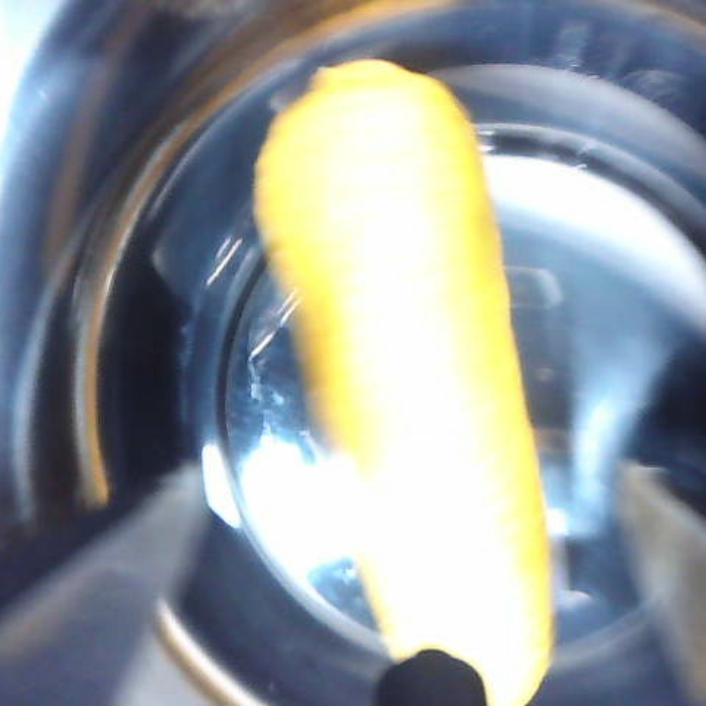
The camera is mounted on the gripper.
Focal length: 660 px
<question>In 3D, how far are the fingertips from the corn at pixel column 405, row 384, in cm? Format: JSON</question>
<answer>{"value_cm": 2.7}</answer>
